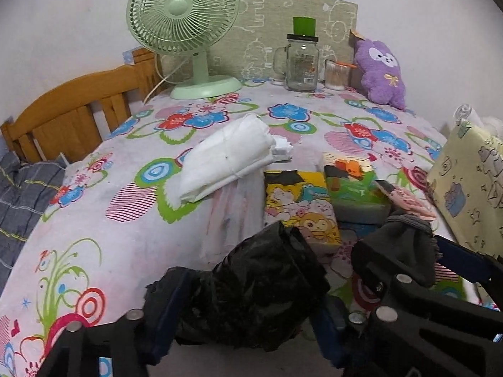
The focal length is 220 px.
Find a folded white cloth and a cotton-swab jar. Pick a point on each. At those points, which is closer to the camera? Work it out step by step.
Folded white cloth: at (231, 156), depth ≈ 17.2 cm
Cotton-swab jar: at (335, 74), depth ≈ 43.8 cm
Depths: 17.2 < 43.8
Closer to the camera: folded white cloth
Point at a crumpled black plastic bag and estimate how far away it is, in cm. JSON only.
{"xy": [252, 288], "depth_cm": 8.3}
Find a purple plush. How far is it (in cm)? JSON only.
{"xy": [381, 70], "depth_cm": 37.4}
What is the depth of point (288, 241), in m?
0.09
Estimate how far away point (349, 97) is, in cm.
42.6
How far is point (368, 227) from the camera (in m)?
0.16
